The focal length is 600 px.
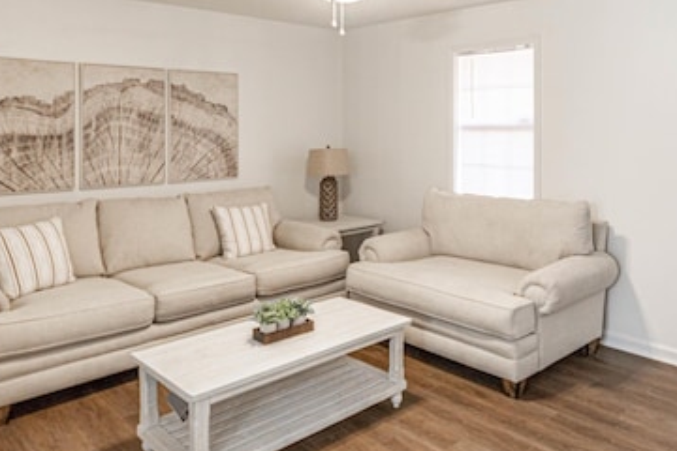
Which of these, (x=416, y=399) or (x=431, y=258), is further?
(x=431, y=258)

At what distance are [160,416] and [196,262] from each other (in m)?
1.49

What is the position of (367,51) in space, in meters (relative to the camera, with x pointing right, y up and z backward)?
(0.27, 1.59, -5.37)

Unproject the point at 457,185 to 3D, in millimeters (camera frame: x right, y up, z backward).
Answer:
(981, 333, -4813)

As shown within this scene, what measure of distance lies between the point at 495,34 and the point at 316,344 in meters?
2.75

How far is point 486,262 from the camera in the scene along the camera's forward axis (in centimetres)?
419

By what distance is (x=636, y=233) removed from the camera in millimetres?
3691

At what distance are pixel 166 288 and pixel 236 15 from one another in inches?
95.9

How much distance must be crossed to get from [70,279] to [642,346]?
11.7ft

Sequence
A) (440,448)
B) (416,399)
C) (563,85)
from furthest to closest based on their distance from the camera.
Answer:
(563,85) → (416,399) → (440,448)

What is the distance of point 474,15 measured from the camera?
4417mm

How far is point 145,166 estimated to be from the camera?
461 centimetres

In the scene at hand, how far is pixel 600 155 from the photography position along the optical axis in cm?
381

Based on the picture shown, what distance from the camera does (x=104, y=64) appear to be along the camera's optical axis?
434 cm

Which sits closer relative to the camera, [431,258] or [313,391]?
[313,391]

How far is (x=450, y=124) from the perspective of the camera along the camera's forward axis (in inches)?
186

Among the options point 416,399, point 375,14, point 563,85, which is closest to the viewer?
point 416,399

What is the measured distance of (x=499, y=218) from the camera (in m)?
4.11

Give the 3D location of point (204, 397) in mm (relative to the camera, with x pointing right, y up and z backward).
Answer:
(-500, -647, -2385)

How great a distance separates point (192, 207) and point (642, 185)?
124 inches

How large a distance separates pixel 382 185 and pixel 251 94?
139 centimetres

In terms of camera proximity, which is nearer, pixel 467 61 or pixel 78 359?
pixel 78 359

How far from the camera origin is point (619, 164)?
3.72 metres
